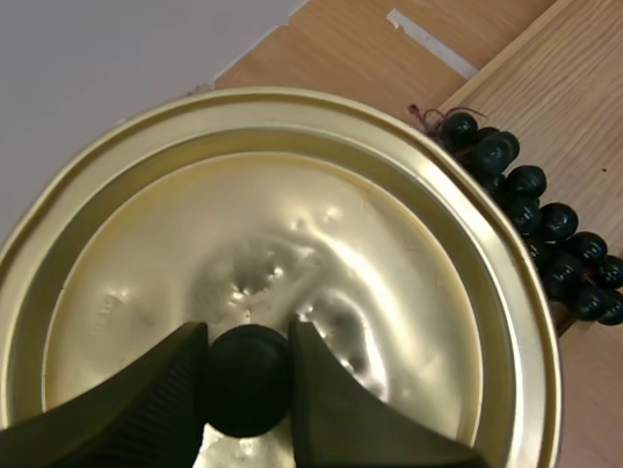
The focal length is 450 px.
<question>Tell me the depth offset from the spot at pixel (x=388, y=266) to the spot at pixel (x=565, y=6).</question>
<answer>7.4 inches</answer>
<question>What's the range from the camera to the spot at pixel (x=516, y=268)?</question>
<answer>5.1 inches</answer>
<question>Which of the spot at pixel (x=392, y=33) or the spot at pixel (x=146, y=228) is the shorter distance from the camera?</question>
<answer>the spot at pixel (x=146, y=228)</answer>
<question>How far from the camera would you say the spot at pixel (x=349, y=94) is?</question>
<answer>13.7 inches</answer>
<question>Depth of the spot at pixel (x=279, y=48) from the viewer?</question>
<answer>14.3 inches</answer>
